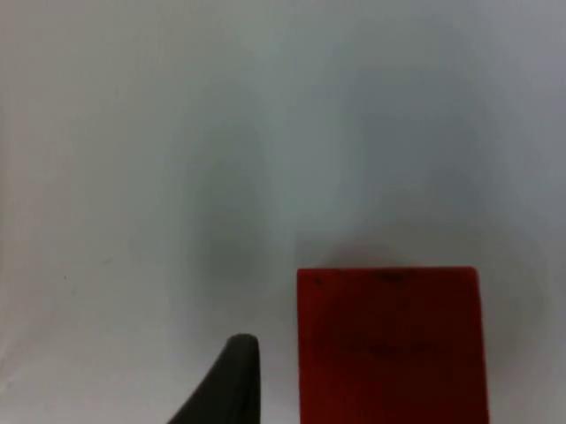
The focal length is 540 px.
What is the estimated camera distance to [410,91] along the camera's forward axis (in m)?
0.203

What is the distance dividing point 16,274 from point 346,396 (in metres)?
0.138

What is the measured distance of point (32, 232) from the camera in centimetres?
20.9

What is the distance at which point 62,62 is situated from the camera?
8.62 inches

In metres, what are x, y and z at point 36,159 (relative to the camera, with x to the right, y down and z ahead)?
(-0.096, -0.027, 0.213)

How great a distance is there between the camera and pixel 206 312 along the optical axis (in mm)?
197

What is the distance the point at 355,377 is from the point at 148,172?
0.115 metres

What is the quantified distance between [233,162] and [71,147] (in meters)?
0.065

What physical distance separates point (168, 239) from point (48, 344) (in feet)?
0.191

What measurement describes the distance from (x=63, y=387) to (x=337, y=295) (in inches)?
4.55

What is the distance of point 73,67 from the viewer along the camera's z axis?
8.59 inches

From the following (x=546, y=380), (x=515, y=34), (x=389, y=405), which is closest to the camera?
(x=389, y=405)

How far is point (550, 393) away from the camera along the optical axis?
0.594 ft

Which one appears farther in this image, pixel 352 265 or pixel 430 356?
pixel 352 265

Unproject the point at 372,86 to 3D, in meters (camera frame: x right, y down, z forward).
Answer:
(0.034, -0.054, 0.205)

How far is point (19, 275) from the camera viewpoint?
0.206 m

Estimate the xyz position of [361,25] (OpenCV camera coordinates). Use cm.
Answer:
(3.0, -7.8, 20.9)

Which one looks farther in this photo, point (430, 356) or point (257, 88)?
point (257, 88)

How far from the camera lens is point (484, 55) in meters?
0.202

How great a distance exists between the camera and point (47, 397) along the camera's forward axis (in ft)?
0.648

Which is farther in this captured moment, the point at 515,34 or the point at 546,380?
the point at 515,34

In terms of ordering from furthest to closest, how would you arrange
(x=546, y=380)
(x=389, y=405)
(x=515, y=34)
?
(x=515, y=34)
(x=546, y=380)
(x=389, y=405)
